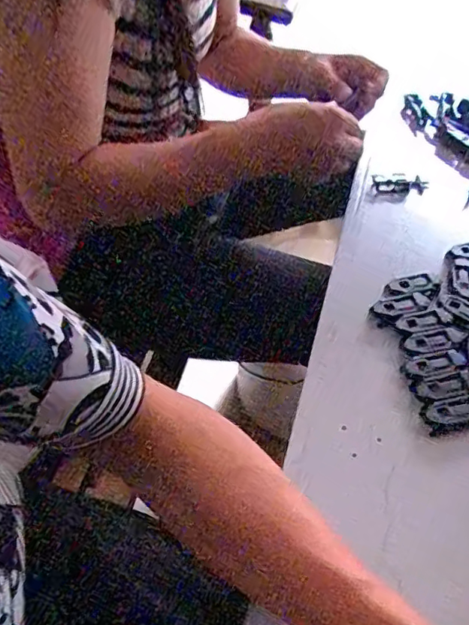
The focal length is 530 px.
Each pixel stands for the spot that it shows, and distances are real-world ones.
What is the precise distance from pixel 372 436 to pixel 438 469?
0.05m

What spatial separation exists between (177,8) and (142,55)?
0.06 m

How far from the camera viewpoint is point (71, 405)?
0.27m

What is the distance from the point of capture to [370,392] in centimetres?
39.8

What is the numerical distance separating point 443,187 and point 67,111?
15.14 inches

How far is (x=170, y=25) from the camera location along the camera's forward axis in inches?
22.37

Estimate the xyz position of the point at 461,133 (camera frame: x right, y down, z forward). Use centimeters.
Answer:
(27.4, -20.8, 65.1)

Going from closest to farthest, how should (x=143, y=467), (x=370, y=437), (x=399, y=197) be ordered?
1. (x=143, y=467)
2. (x=370, y=437)
3. (x=399, y=197)

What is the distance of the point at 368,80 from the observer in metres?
0.60

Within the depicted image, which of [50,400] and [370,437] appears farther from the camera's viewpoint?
[370,437]

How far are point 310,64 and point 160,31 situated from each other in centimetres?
19.9

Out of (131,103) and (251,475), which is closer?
(251,475)

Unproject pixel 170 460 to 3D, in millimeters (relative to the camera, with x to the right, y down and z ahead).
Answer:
(-34, 82, 284)

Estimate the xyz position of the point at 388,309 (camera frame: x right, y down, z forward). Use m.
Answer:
(0.132, 0.000, 0.447)

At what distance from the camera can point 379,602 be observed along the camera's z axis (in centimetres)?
22.5

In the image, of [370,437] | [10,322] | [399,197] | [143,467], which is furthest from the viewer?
[399,197]

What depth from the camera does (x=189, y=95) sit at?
0.61 m

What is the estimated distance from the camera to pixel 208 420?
0.30 metres

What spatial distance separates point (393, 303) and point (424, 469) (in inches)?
5.92

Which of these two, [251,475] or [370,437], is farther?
[370,437]

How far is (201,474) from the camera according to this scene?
279mm

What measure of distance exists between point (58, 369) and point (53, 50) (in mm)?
324

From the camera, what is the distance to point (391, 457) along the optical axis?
364 mm
